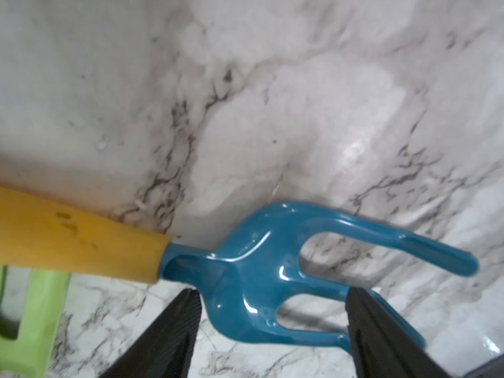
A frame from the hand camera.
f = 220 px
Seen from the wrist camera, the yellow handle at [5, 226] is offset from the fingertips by 91 mm to the left.
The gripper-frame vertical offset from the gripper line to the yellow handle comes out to 39 mm up.
